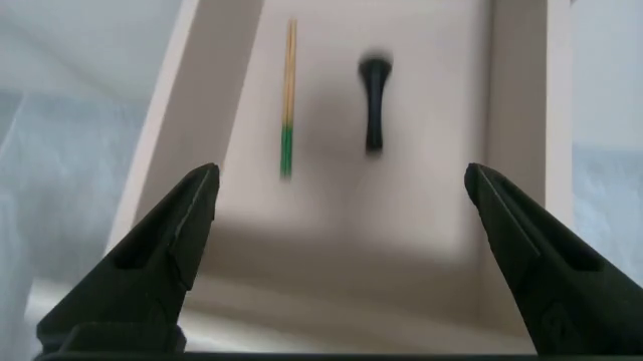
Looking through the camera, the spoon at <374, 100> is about 444mm away.
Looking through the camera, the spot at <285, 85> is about 469mm away.
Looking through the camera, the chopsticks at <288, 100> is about 463mm away.
